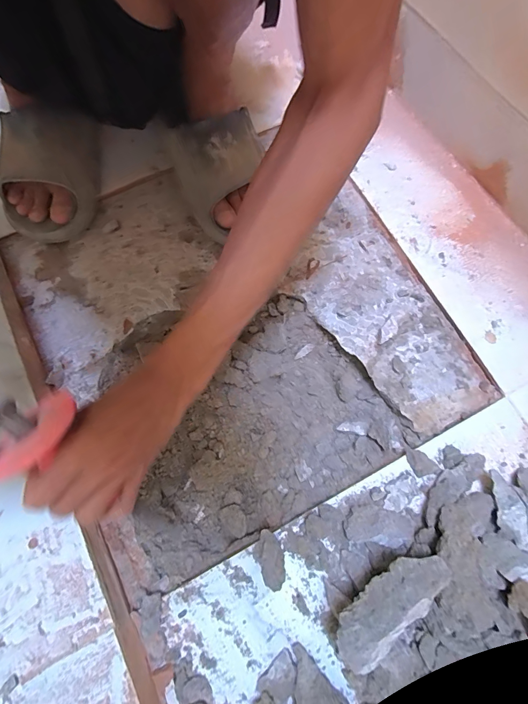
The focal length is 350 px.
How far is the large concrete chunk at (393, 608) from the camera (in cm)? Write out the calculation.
Edge pixels: (440, 557), (341, 661)
Actual span ≈ 12.5 cm
Span in pixels = √((440 − 341)² + (661 − 557)²) = 144 px
Depth = focal length × actual span / span in pixels = 350 × 12.5 / 144 = 30.4 cm
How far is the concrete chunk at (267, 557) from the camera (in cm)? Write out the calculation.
Edge pixels: (261, 532), (281, 588)
Actual span ≈ 6.3 cm
Span in pixels = √((281 − 261)² + (588 − 532)²) = 59 px
Depth = focal length × actual span / span in pixels = 350 × 6.3 / 59 = 37.4 cm
